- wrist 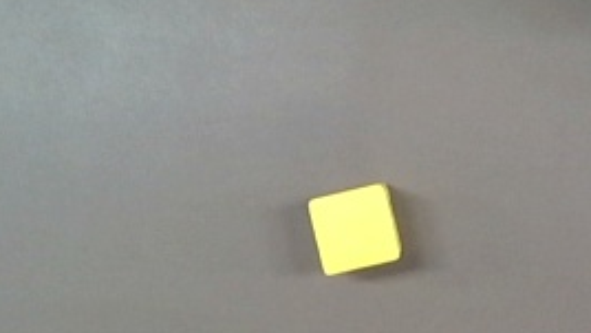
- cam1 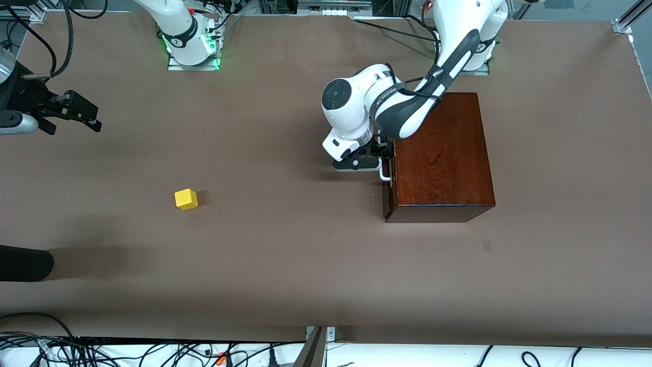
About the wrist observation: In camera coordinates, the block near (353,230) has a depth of 539 mm.
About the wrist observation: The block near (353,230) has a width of 53 mm.
